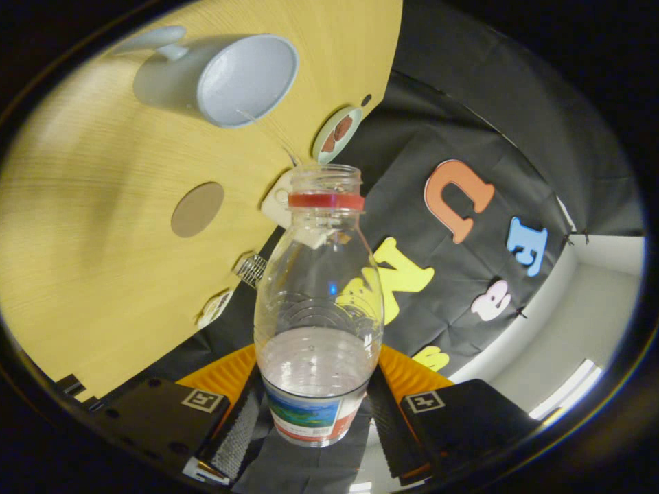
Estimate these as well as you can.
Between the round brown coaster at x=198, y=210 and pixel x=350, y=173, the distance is 0.268 metres.
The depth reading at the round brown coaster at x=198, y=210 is 0.274 metres.
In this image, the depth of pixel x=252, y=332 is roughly 0.903 metres.
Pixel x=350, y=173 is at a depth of 0.088 metres.
